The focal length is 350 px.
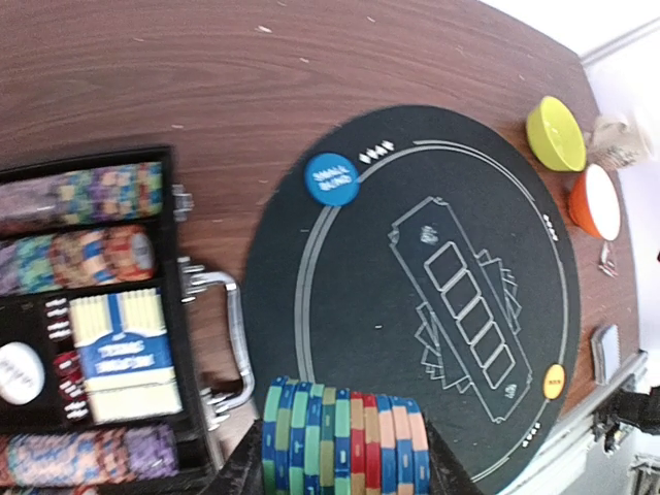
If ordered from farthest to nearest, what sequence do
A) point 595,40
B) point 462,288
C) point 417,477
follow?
point 595,40 > point 462,288 > point 417,477

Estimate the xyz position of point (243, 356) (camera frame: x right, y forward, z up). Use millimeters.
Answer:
(-74, 252, -75)

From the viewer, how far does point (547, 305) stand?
40.7 cm

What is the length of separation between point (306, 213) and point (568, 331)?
0.414 m

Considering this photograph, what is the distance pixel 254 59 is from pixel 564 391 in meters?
0.580

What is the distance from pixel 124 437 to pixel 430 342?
28.0 centimetres

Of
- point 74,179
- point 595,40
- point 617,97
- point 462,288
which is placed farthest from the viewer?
point 617,97

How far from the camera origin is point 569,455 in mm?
417

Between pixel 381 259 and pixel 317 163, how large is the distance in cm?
10.3

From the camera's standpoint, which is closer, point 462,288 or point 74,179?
point 74,179

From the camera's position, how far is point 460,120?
38.0 cm

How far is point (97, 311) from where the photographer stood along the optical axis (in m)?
0.195

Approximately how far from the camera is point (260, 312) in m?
0.265

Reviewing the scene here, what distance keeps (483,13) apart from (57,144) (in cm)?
62.1

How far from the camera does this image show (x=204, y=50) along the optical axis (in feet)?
0.888

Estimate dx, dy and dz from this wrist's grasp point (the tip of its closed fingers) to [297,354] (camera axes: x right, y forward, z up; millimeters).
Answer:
(-35, 180, -26)

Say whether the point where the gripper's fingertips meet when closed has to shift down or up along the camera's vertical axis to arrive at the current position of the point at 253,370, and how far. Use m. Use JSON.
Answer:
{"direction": "down", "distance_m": 0.036}

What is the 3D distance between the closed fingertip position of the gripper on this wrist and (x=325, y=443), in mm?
27

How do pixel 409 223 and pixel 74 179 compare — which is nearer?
pixel 74 179

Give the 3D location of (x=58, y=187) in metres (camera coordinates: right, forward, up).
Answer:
(-0.190, 0.178, 0.048)

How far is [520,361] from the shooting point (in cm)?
37.7

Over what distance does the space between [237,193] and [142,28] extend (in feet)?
0.661

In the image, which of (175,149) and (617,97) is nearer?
(175,149)

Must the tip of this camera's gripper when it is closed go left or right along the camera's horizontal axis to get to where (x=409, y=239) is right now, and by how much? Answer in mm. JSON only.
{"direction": "right", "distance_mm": 67}

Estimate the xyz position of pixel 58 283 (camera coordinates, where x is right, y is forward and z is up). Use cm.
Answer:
(-18.8, 17.9, -1.7)

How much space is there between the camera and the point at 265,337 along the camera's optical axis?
0.870 ft

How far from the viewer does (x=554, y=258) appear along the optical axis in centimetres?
42.4
